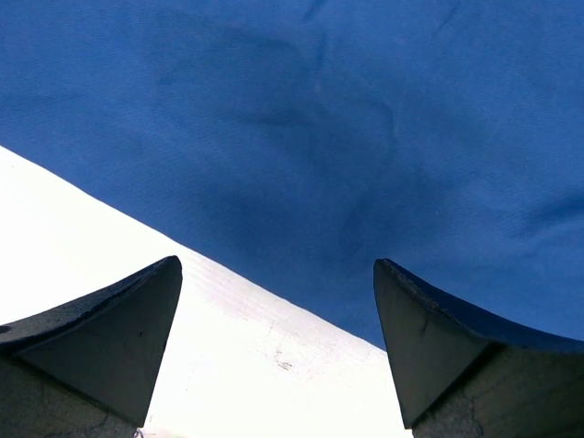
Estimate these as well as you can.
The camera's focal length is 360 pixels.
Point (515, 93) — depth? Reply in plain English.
From the viewpoint of this photo, point (515, 93) is 18 cm away.
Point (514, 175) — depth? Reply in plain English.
From the viewpoint of this photo, point (514, 175) is 19 cm away.
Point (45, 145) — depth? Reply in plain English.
From the viewpoint of this photo, point (45, 145) is 20 cm away.
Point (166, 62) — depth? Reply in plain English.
From the viewpoint of this photo, point (166, 62) is 18 cm away.
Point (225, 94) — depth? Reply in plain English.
From the viewpoint of this photo, point (225, 94) is 19 cm away.
